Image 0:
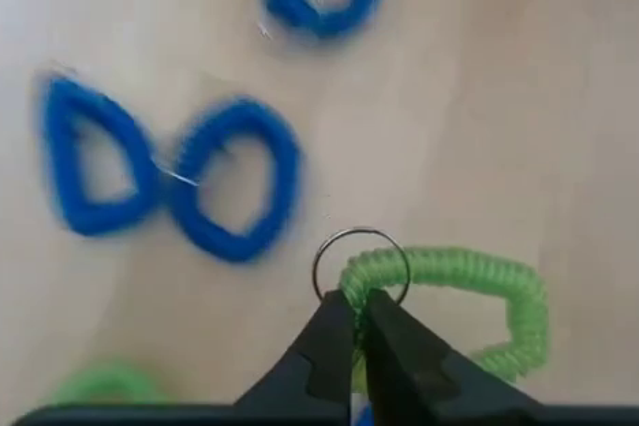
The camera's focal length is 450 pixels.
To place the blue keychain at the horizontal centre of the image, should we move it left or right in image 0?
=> right
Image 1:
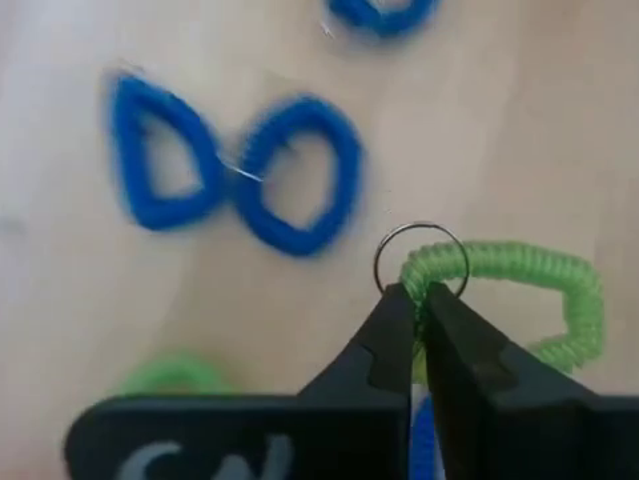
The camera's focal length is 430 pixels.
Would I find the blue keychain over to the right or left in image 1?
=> left
